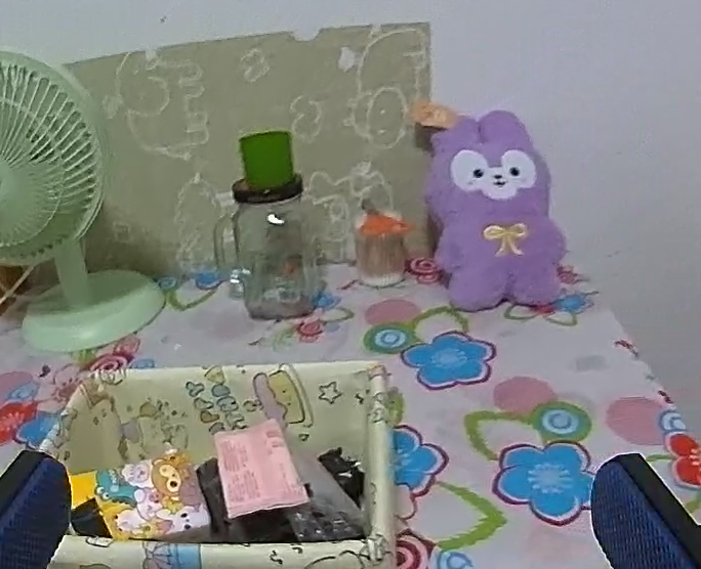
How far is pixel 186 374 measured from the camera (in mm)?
392

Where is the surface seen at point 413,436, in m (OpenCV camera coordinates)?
(0.048, 0.115, 0.468)

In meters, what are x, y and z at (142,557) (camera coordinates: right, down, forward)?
(-0.092, 0.123, 0.254)

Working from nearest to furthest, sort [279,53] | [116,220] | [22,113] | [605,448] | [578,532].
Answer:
[578,532] → [605,448] → [22,113] → [279,53] → [116,220]

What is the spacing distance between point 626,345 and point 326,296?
1.063 feet

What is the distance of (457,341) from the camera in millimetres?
590

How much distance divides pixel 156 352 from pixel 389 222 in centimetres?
27.9

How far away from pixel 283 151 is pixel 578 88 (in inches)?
14.33

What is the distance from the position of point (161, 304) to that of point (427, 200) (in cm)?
32.4

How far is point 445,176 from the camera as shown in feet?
2.174

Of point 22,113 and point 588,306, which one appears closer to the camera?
point 22,113

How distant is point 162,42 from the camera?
67.2 cm

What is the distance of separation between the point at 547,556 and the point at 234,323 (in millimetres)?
415

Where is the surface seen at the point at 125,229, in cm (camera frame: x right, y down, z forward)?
(-28.7, -7.0, 77.1)

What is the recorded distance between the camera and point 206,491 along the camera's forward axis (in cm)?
32.9

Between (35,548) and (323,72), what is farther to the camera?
(323,72)

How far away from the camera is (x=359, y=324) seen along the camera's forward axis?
63.2 cm

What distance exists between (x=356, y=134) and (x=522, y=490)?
1.515 ft

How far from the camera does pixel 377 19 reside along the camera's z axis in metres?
0.665

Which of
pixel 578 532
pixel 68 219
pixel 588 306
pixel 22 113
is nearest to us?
pixel 578 532

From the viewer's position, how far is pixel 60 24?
2.154ft

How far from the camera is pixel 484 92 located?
0.698 meters
